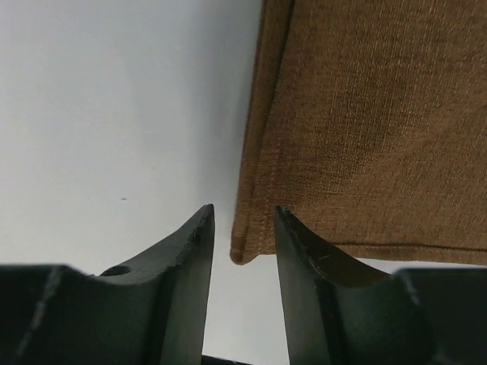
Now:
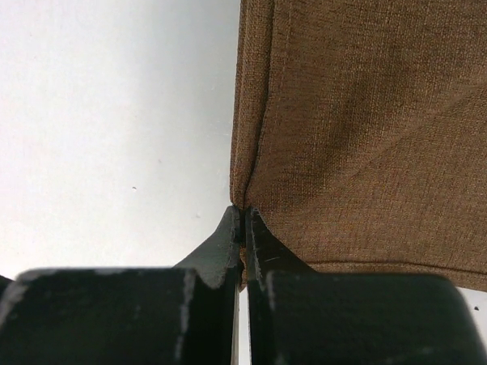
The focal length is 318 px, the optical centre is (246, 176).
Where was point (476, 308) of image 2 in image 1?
hidden
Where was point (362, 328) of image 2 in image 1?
on the gripper
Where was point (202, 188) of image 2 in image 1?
[205, 195]
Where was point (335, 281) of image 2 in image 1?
on the gripper
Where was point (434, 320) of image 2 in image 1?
on the gripper
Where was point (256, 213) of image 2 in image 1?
on the gripper
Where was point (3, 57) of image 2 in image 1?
out of view
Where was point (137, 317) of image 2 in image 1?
on the gripper
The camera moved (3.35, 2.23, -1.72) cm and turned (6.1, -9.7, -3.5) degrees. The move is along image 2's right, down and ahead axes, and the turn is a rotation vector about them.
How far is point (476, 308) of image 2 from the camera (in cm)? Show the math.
In image 1: hidden, so can't triangulate
Depth by eye ~ 19.8 cm
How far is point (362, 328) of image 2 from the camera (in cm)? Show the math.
In image 1: it moves with the camera, so can't triangulate
Depth by eye ~ 3.0 cm
